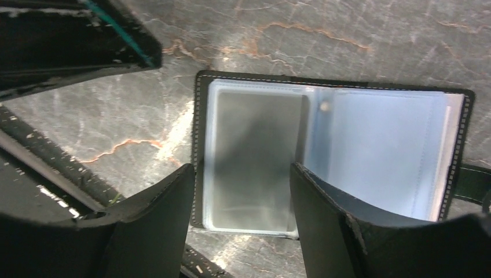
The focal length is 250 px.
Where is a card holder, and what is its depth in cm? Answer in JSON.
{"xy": [374, 135], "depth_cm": 14.7}
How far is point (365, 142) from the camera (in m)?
0.148
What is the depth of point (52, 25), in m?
0.083
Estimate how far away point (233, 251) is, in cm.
17.6
